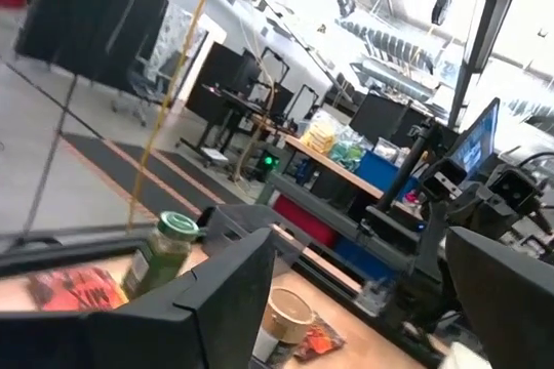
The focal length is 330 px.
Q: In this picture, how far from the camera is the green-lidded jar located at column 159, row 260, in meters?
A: 0.372 meters
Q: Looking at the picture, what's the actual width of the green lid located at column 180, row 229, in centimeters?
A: 4.6 centimeters
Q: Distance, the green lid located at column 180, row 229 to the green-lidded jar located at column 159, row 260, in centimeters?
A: 4.1 centimeters
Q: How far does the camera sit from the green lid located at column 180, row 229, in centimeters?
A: 37.9 centimeters
